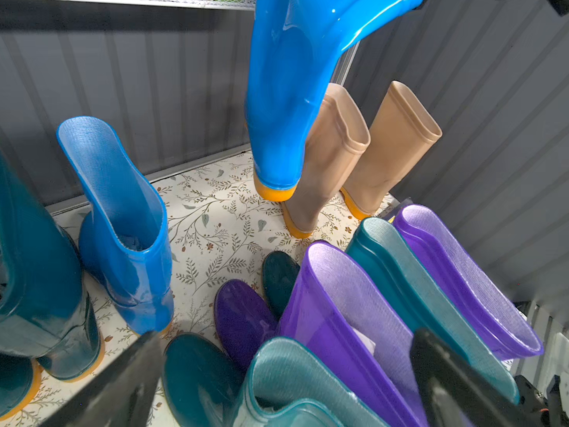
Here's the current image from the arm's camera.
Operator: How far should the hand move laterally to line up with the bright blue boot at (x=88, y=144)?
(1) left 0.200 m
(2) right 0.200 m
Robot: 1
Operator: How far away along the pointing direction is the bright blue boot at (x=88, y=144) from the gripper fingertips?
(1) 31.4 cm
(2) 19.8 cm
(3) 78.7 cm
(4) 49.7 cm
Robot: 2
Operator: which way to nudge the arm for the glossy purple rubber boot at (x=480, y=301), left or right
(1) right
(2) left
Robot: 1
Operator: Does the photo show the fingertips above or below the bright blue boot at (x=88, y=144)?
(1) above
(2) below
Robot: 2
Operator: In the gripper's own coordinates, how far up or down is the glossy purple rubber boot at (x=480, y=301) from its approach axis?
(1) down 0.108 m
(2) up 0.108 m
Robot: 1
